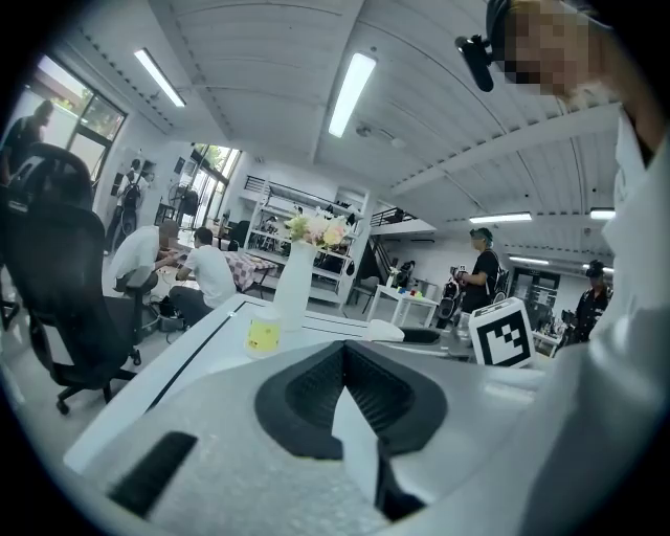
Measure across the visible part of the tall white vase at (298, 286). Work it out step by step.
Physical size ~ 8.1 cm
Edge pixels: (279, 283), (310, 289)
Size in pixels = sqrt((310 - 279)**2 + (289 - 283)**2) = 32 px
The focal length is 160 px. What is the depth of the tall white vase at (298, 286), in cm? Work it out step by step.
Distance from the camera = focal length * physical size / size in pixels = 160 * 8.1 / 32 = 40.5 cm
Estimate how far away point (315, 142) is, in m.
2.251
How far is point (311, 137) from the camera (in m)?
2.347
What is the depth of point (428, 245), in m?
4.948
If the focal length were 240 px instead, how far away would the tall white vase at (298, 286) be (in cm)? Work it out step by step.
Distance from the camera = focal length * physical size / size in pixels = 240 * 8.1 / 32 = 60.8 cm
